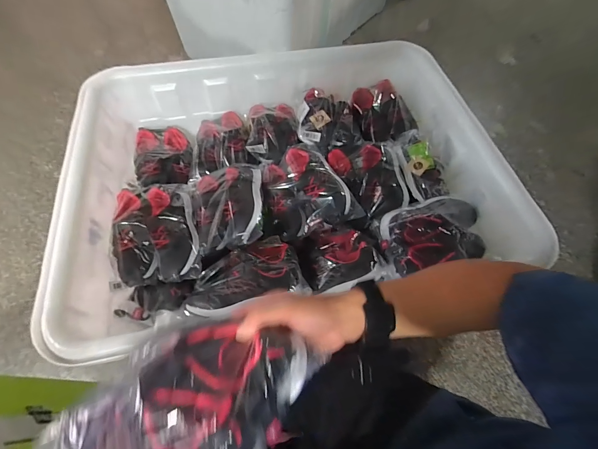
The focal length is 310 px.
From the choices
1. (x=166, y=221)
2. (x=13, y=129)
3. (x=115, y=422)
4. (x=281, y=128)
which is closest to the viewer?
(x=115, y=422)

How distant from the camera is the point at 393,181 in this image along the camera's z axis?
2.473ft

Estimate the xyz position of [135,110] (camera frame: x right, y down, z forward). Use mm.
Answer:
(-467, -325, 872)

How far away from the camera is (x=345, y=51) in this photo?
90.3 cm

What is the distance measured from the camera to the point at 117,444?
0.926 ft

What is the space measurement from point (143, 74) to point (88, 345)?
687mm

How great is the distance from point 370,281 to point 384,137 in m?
0.623

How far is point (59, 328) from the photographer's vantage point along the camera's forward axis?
1.643ft

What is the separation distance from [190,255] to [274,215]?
0.697ft

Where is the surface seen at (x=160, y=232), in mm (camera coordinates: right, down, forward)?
(-307, 17, 675)

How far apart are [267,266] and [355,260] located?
0.617 feet

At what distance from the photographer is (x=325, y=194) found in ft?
2.342

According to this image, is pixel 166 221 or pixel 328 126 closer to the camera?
pixel 166 221

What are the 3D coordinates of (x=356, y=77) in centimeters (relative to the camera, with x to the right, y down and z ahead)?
(17.5, -45.0, 93.6)

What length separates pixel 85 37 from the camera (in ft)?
6.674

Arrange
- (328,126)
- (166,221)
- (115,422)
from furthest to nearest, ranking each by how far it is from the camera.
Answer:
1. (328,126)
2. (166,221)
3. (115,422)

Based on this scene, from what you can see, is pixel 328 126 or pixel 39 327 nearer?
pixel 39 327

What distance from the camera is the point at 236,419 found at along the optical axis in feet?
0.829

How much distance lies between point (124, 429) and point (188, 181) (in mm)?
662

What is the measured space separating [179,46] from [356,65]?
1.695 metres

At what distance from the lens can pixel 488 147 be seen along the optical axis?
2.350ft

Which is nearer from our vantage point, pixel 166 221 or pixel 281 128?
pixel 166 221

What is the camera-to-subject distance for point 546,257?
619 mm
